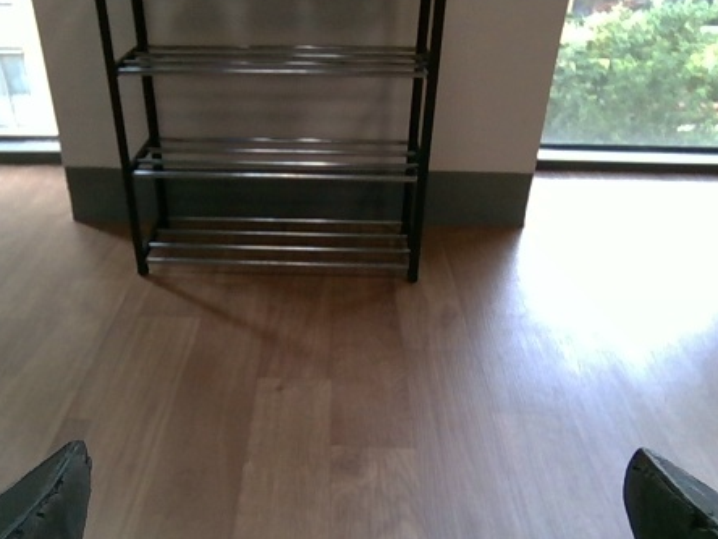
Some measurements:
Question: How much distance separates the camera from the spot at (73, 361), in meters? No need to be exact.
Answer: 0.92m

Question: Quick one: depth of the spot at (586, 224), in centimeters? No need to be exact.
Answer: 139cm

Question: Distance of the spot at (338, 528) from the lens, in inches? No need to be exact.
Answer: 28in

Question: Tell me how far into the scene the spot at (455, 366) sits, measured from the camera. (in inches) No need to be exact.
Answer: 38in

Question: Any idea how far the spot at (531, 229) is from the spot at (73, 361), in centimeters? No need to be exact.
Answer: 92cm

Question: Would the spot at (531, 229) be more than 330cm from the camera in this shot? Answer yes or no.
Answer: no

